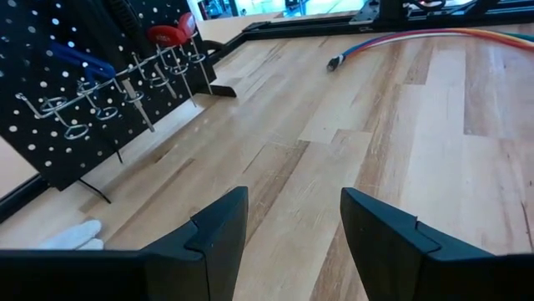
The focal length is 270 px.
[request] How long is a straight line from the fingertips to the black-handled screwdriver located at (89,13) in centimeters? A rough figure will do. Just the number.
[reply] 31
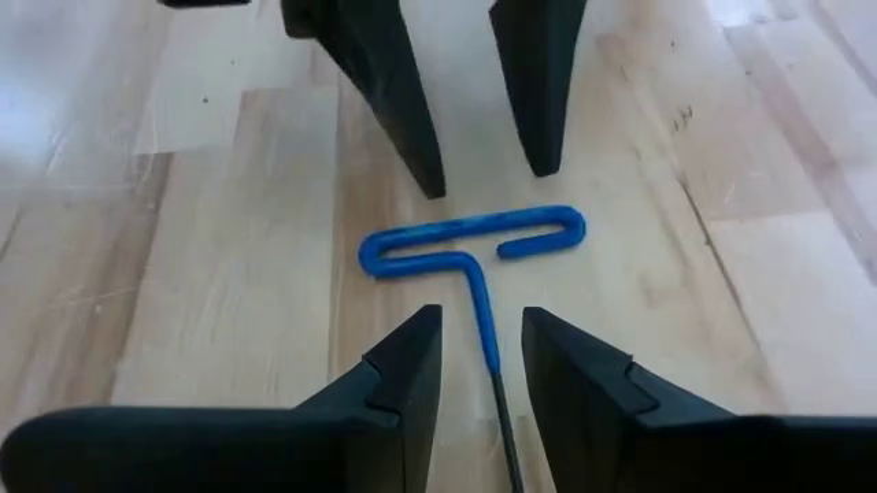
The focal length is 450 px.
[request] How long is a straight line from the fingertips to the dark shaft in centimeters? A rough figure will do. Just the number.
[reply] 4
